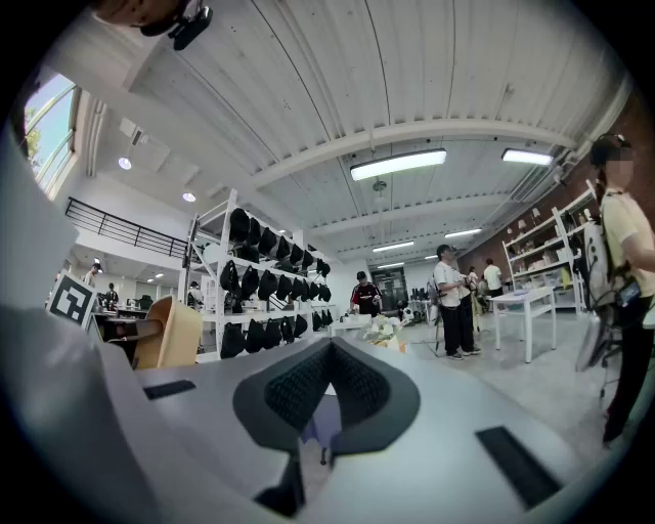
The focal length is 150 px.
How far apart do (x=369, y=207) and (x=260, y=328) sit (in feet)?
9.367

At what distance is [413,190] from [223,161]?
301.6cm

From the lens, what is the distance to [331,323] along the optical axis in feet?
7.634

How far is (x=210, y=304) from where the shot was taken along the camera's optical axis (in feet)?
15.734

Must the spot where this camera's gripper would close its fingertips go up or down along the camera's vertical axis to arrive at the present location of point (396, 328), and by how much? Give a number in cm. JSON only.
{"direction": "down", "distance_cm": 31.2}

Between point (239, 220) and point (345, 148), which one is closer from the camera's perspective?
point (239, 220)

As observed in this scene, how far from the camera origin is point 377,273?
5726 millimetres

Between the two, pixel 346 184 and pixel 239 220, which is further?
pixel 346 184

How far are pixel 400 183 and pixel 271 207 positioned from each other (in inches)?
85.85

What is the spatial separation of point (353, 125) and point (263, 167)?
127.5 centimetres

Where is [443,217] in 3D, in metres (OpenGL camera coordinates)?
(2.901, 1.169, -3.375)

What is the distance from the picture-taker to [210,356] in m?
1.039

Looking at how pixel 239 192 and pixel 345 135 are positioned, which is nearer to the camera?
pixel 345 135

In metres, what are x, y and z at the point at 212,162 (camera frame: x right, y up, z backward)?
(-1.338, 1.140, -1.308)

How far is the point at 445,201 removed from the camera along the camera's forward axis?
271.3cm

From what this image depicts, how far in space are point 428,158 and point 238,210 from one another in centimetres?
200.0

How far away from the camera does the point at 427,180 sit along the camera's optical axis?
221.7 centimetres

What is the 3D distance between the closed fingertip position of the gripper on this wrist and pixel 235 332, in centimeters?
98.7

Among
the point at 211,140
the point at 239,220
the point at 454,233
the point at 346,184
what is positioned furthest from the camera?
the point at 454,233

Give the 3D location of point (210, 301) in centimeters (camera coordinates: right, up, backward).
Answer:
(-447.5, -143.4, -481.1)

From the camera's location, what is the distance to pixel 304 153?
1.642m

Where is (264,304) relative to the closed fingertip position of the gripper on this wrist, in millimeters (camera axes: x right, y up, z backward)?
(-1920, -1161, -4114)

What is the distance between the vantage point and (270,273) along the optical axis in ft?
4.318

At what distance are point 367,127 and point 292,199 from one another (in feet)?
5.361

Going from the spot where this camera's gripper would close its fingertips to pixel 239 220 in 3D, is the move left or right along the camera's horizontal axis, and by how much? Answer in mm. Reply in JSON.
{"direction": "left", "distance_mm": 657}

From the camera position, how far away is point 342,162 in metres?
1.880

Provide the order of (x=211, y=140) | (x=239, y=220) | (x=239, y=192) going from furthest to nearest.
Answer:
(x=239, y=192) → (x=211, y=140) → (x=239, y=220)
